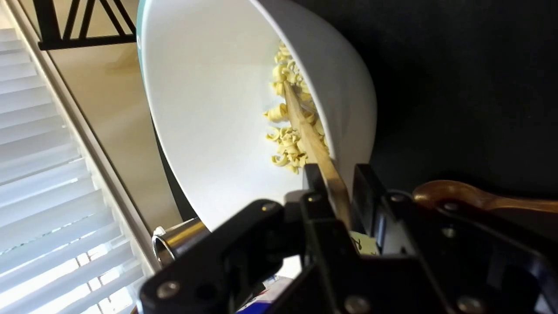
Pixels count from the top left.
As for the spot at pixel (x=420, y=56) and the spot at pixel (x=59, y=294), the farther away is the spot at pixel (x=59, y=294).
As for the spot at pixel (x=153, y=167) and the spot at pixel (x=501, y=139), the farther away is the spot at pixel (x=153, y=167).
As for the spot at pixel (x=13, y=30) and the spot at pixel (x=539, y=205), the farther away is the spot at pixel (x=13, y=30).
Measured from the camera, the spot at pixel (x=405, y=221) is 4.2 in away.
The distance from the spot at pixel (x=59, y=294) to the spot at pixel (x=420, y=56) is 39.7 in.
